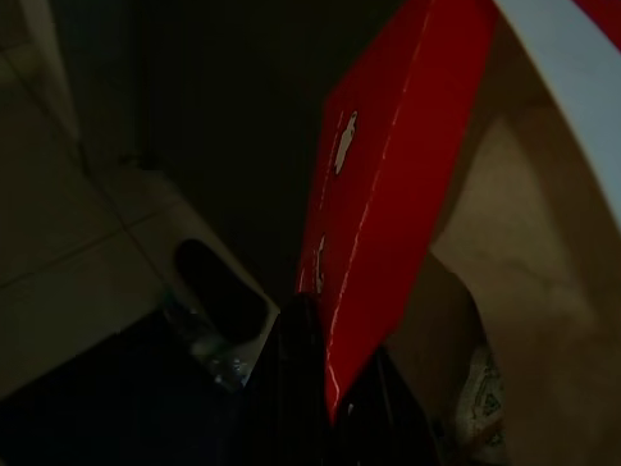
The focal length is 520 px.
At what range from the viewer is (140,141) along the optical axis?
3.304 feet

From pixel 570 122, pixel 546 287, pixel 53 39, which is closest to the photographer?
pixel 570 122

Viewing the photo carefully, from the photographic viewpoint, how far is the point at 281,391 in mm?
70

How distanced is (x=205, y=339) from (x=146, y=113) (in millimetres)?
418

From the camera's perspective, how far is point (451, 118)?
0.078 metres

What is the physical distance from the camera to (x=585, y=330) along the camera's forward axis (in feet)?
0.478

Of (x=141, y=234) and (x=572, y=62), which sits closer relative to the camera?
(x=572, y=62)

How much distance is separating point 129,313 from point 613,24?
87.9cm

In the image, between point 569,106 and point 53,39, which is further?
point 53,39

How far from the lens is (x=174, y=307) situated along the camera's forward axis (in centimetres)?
87.6

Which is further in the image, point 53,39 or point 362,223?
point 53,39

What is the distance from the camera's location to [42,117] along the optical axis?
1039 millimetres

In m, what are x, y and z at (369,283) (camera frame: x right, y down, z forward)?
(0.008, 0.007, 0.076)

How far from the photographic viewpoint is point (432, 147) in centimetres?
7.7

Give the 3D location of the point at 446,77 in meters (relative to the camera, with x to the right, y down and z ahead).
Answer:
(0.020, -0.023, 0.078)

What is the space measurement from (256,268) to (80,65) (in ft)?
1.419

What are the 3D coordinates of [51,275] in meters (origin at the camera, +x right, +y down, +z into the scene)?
(-0.446, 0.074, 0.877)

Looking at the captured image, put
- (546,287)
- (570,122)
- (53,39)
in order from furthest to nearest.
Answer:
1. (53,39)
2. (546,287)
3. (570,122)

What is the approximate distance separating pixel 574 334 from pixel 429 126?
0.100 meters

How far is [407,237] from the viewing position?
77mm

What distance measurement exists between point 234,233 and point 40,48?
1.454ft

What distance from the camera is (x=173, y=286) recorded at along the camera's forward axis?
911 mm
